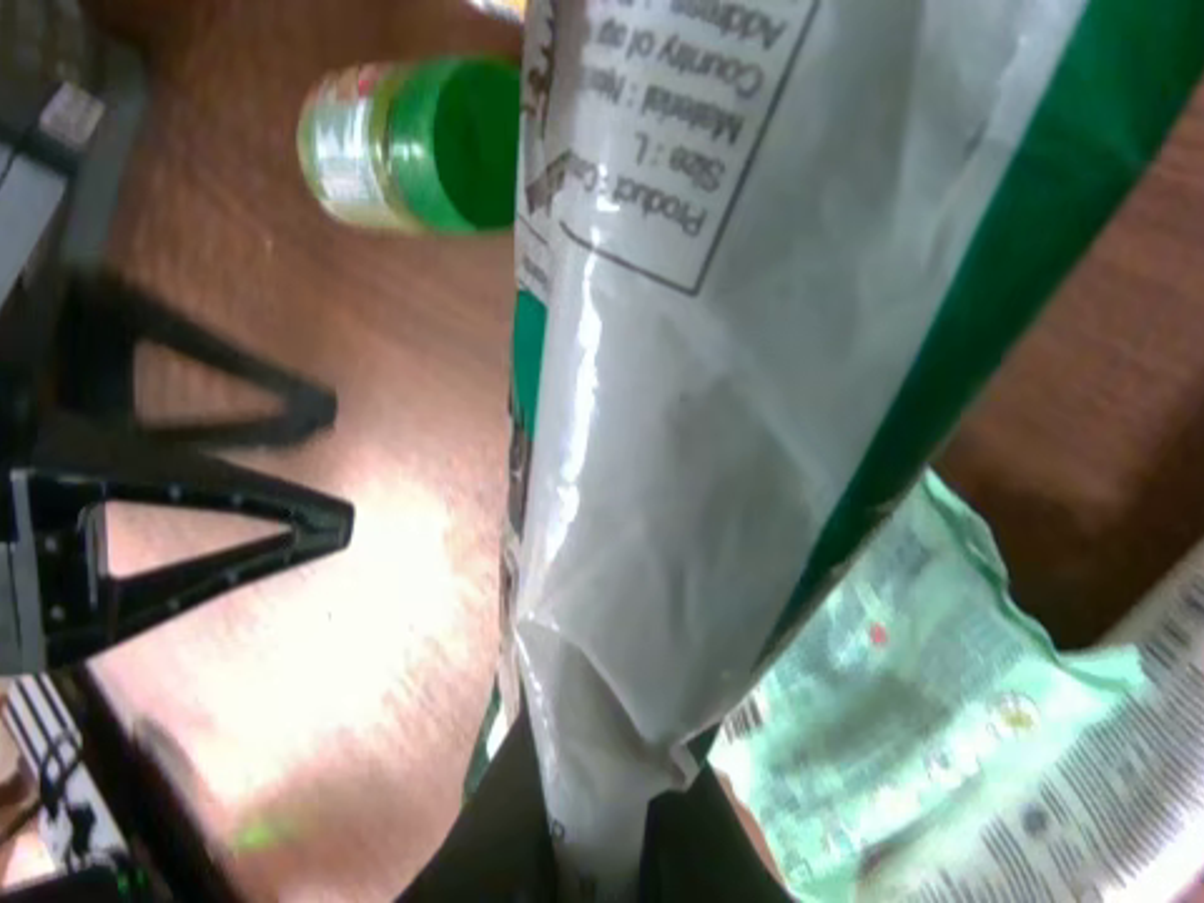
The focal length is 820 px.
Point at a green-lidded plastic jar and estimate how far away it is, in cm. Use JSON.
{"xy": [407, 124], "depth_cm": 29.8}
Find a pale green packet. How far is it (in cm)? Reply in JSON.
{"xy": [919, 701], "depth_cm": 20.6}
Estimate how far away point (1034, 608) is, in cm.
23.1
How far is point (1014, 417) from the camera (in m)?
0.24
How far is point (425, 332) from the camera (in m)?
0.38
